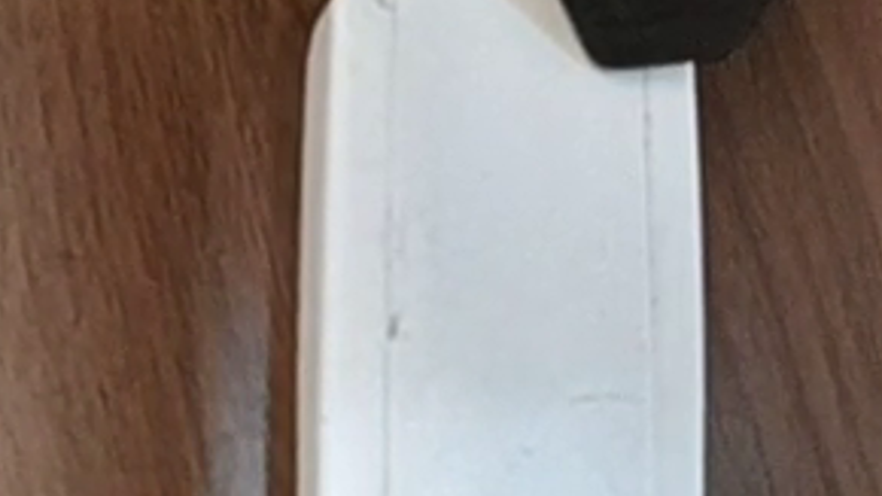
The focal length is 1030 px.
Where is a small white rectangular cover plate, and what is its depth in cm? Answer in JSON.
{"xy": [503, 217], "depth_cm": 8.7}
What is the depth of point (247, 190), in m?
0.103
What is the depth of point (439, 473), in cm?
8.3
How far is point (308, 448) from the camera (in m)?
0.085
